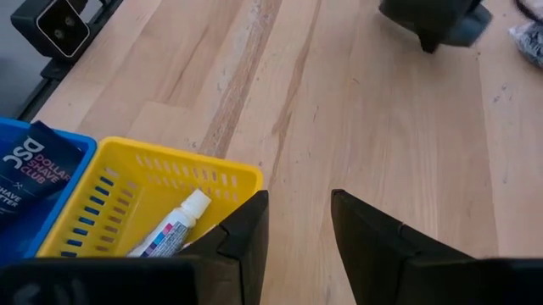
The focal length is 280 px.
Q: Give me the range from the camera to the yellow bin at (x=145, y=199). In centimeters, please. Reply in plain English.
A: The yellow bin at (x=145, y=199) has a depth from the camera of 22.0 cm.
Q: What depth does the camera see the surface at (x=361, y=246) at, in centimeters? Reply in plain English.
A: The estimated depth of the surface at (x=361, y=246) from the camera is 7.8 cm.
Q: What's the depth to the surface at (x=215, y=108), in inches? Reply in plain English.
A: The depth of the surface at (x=215, y=108) is 10.4 in.
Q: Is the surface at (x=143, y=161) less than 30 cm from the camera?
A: Yep.
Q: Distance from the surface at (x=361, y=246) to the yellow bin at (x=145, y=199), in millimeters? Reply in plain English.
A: The yellow bin at (x=145, y=199) and the surface at (x=361, y=246) sit about 191 mm from each other.
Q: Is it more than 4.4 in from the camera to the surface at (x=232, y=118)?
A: Yep.
